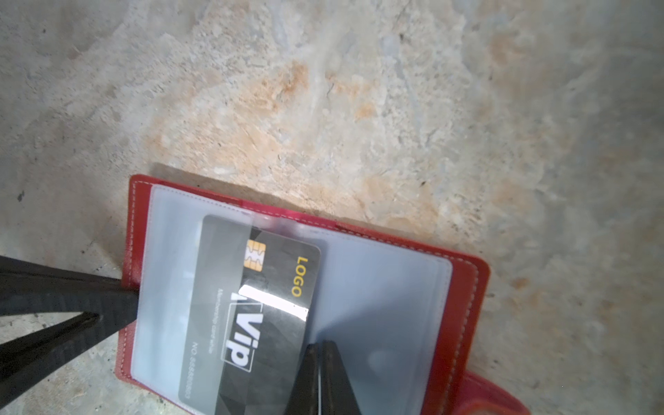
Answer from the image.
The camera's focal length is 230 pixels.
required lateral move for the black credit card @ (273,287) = left
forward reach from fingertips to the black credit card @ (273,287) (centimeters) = 1.6
